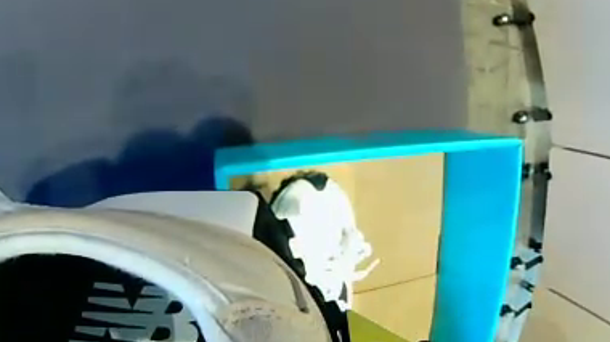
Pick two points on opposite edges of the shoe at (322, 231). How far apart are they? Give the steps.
Real size ≈ 13.3 cm
Opposite edges: (297, 177), (352, 294)
Size in pixels = √((352 - 297)² + (294 - 177)²) = 129 px
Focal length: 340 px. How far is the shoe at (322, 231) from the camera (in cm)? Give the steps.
Distance = focal length · real size / size in pixels = 340 · 13.3 / 129 = 35.1 cm
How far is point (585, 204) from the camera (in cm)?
129.0
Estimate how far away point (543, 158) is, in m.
1.580
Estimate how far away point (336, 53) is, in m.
0.373
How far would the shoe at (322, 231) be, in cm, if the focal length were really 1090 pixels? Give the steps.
Distance = focal length · real size / size in pixels = 1090 · 13.3 / 129 = 112.4 cm
